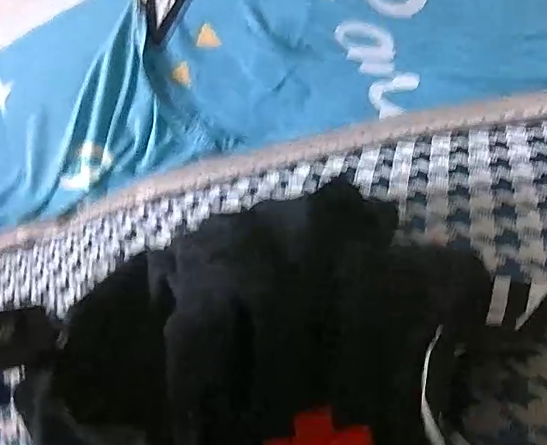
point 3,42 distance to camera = 56.0 centimeters
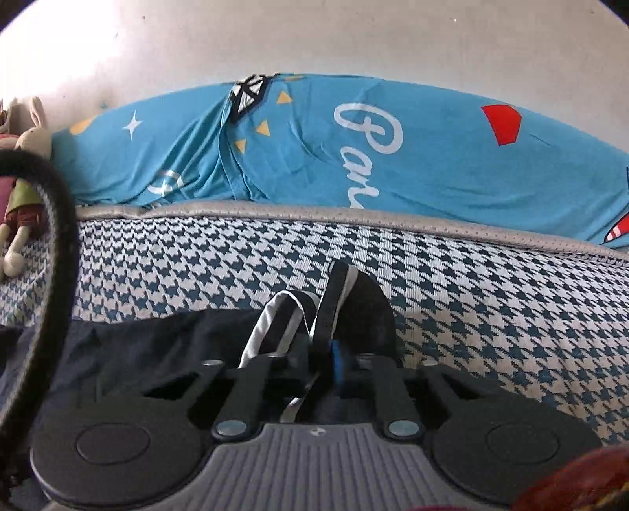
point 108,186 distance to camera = 38.5 centimeters
